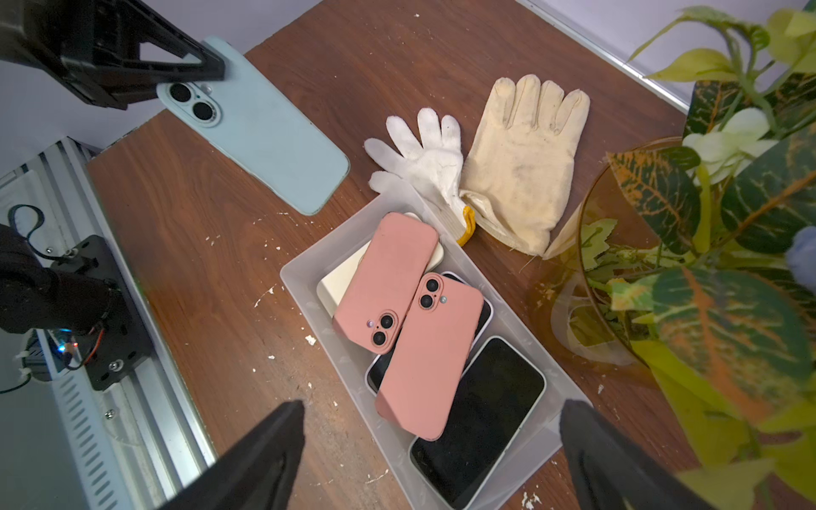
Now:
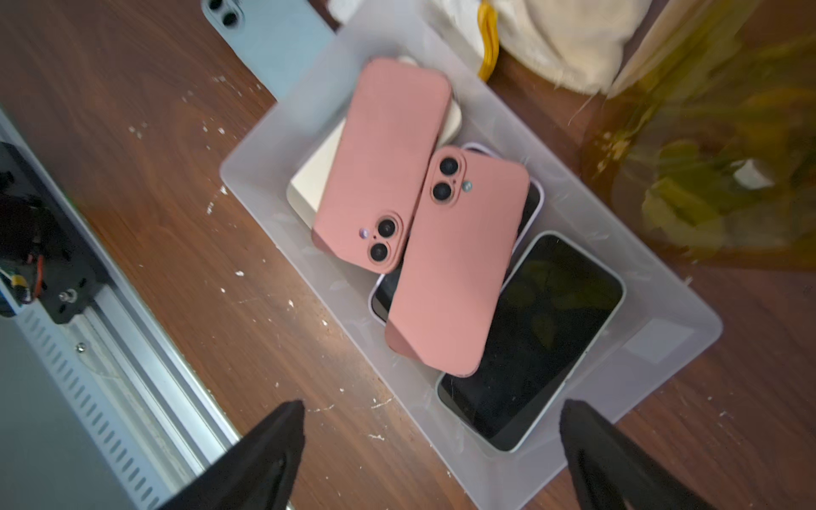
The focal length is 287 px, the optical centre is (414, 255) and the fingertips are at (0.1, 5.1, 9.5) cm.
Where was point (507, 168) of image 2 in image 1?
[470, 290]
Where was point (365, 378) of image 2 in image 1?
[363, 455]
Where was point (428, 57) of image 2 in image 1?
[429, 221]
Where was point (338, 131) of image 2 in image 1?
[361, 252]
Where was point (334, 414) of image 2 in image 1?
[332, 488]
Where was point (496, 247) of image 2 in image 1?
[460, 341]
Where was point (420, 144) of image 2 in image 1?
[415, 268]
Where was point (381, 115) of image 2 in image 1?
[391, 246]
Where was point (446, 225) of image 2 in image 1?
[427, 324]
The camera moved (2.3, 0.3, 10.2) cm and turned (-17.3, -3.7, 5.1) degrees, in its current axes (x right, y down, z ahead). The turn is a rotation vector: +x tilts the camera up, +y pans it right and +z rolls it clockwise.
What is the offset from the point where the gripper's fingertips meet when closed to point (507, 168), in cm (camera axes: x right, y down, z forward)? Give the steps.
Match in image 1: (470, 290)
Lens distortion: small, but non-square pixels can throw off triangulation
Depth by eye ≈ 20.5 cm
Right of the camera ≈ 6.6 cm
Down from the camera ≈ -5.8 cm
From the fingertips = (right, down, depth) - fingertips = (6.6, -5.8, 20.5) - (0.1, 5.1, 9.5) = (6.5, -10.9, 11.0) cm
Would closing now pinch that exact spot? no
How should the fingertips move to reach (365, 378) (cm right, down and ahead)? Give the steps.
Match in image 1: (363, 455)
Lens distortion: small, but non-square pixels can throw off triangulation
Depth by eye ≈ 24.5 cm
Right of the camera ≈ -4.2 cm
Down from the camera ≈ 9.8 cm
From the fingertips = (right, down, depth) - fingertips = (-4.2, 9.8, 24.5) - (0.1, 5.1, 9.5) = (-4.3, 4.7, 15.0) cm
Would closing now pinch that exact spot? no
